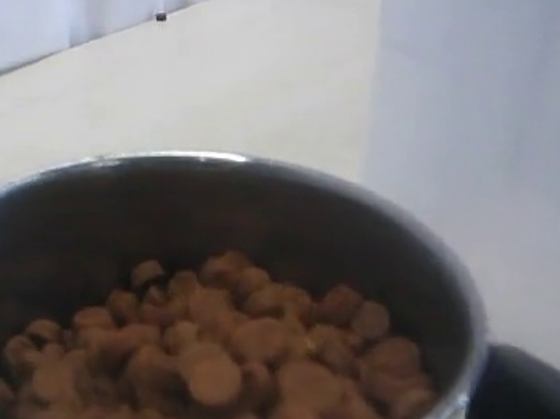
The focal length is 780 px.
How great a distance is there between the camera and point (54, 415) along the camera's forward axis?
108 mm

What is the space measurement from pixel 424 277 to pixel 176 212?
49mm

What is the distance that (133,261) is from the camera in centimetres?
14.9

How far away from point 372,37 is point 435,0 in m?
0.33

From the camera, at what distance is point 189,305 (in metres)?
0.13

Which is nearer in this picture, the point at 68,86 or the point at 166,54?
the point at 68,86

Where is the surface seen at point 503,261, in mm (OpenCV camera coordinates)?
(55, 13, 201)

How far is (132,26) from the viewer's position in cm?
51.0

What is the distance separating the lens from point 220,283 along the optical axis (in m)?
0.14

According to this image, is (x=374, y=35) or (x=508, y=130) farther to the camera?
(x=374, y=35)

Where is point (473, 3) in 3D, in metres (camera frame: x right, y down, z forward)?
(0.042, -0.046, 0.181)

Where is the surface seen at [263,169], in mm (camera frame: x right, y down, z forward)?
(-3, -7, 146)

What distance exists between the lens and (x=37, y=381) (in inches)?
4.57

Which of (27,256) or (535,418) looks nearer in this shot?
(535,418)

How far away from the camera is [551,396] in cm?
10.1

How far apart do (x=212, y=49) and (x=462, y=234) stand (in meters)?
0.31

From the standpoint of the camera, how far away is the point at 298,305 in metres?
0.13

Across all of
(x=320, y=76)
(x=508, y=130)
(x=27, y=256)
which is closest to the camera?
(x=27, y=256)

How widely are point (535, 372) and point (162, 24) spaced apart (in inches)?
17.97

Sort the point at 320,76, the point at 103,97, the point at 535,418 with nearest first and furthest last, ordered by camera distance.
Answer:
1. the point at 535,418
2. the point at 103,97
3. the point at 320,76

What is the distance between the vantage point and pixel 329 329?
12.8cm

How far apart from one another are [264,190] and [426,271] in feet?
0.12

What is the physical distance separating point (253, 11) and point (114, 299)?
447mm
